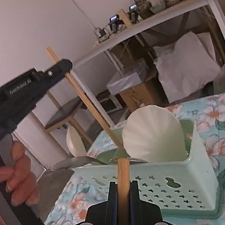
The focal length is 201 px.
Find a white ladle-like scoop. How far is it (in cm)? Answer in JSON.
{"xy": [153, 134], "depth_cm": 19.6}
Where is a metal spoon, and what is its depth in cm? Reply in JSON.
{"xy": [75, 162], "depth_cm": 26.6}
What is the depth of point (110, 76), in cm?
240.4
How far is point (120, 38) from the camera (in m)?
1.080
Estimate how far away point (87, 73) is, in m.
2.164
